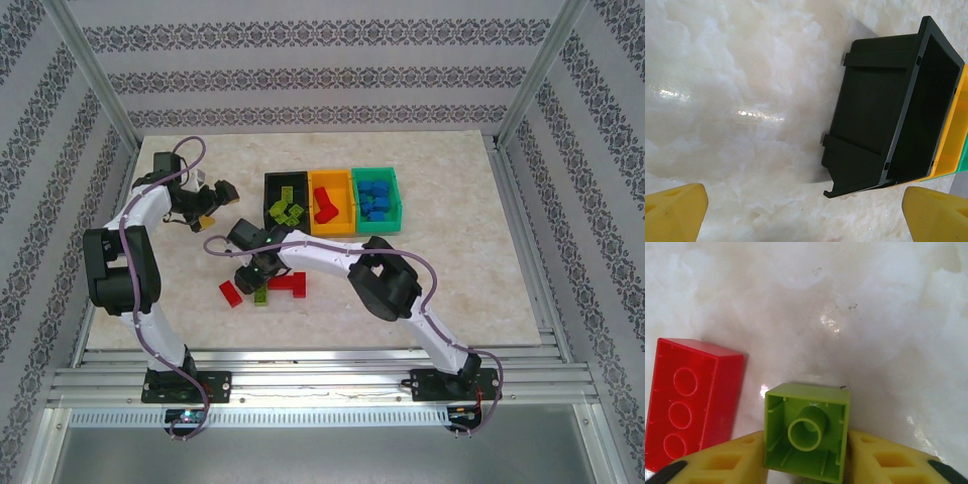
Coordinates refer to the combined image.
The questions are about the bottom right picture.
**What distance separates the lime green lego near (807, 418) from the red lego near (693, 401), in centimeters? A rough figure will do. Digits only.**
5

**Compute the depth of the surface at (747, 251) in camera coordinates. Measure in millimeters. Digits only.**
97

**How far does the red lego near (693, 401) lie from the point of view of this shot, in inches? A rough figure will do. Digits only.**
3

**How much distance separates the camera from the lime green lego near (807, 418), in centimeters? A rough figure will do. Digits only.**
8

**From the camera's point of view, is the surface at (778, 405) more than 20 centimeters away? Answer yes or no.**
no

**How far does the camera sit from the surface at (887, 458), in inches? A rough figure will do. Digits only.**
3

